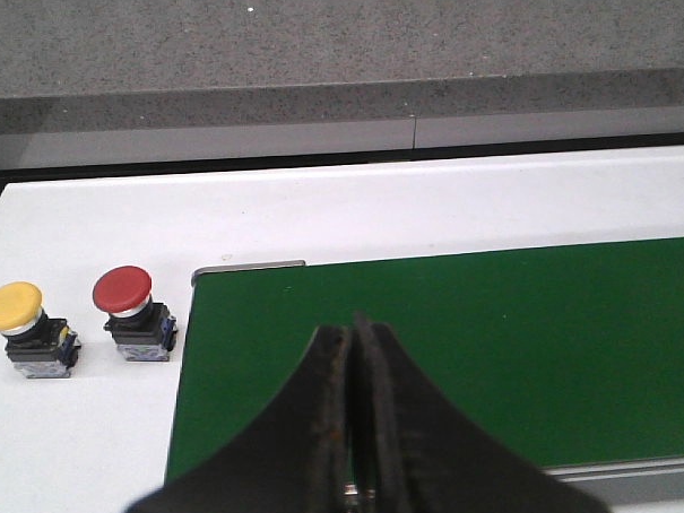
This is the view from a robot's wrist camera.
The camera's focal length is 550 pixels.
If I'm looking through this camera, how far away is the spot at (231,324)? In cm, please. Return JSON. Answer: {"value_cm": 36.1}
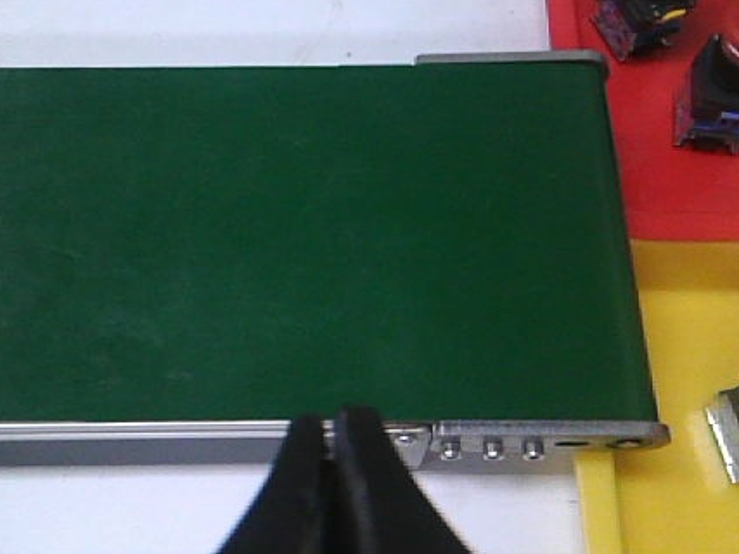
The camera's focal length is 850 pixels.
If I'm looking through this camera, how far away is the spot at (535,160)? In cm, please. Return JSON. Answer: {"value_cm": 33.8}
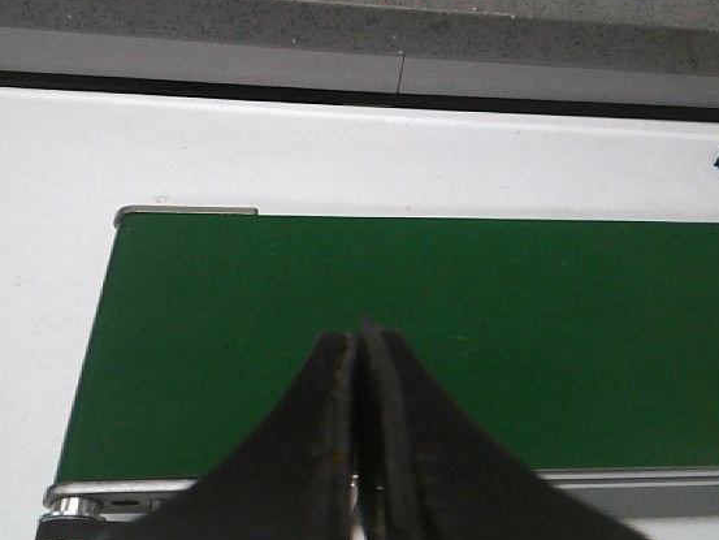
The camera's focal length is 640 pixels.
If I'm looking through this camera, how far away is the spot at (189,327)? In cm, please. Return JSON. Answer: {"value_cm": 32.2}
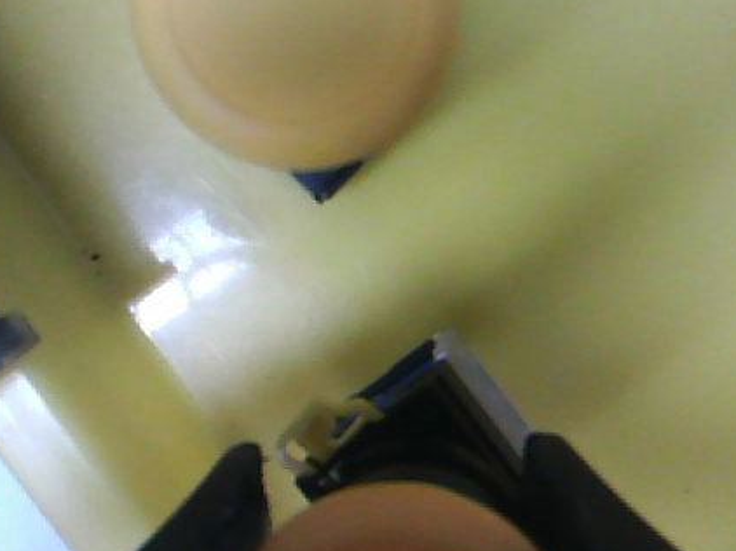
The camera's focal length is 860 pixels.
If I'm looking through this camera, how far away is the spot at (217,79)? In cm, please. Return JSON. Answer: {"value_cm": 10.5}
